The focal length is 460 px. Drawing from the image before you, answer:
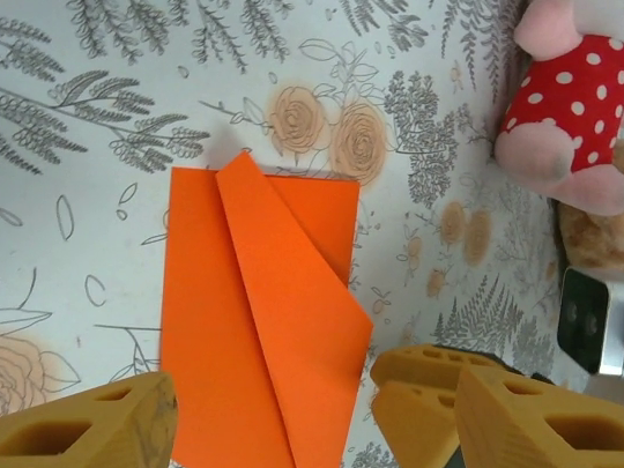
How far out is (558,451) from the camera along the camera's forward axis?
0.06 metres

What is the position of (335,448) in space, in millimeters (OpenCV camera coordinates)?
(12, 106, 226)

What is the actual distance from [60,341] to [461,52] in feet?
0.81

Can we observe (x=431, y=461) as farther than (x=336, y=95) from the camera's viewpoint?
No

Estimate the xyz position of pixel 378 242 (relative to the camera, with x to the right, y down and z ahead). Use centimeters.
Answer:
(3.5, 0.4, 23.9)

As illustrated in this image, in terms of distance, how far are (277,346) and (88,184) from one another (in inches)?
3.93

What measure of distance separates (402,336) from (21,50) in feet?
0.76

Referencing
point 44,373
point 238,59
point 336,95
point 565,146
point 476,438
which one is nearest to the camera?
point 476,438

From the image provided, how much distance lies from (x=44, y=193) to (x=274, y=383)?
0.393 ft

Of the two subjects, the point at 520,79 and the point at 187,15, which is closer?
the point at 187,15

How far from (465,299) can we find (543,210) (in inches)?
5.56

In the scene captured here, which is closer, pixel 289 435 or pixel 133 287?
pixel 133 287

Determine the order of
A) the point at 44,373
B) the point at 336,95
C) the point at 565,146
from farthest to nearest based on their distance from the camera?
the point at 565,146
the point at 336,95
the point at 44,373

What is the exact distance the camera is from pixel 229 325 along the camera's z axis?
0.18 m

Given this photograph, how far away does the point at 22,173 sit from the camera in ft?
0.40

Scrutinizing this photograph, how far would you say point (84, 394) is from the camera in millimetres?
80

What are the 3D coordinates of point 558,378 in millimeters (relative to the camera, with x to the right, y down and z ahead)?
(289, 169, 537)

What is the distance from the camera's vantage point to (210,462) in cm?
18.5

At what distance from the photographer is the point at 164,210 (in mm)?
151

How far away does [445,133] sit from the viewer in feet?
0.87

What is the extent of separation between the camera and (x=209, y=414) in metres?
0.18

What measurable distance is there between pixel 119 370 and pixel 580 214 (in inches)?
14.79

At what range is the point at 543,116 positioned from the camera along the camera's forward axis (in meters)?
0.27
